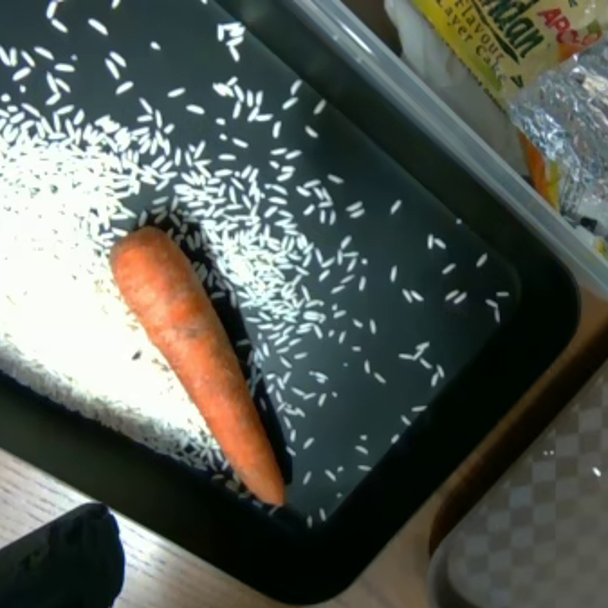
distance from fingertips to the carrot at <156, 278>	15.9 centimeters
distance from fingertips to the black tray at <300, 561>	20.2 centimeters
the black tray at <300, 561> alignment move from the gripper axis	left 4.0 centimeters; down 15.0 centimeters
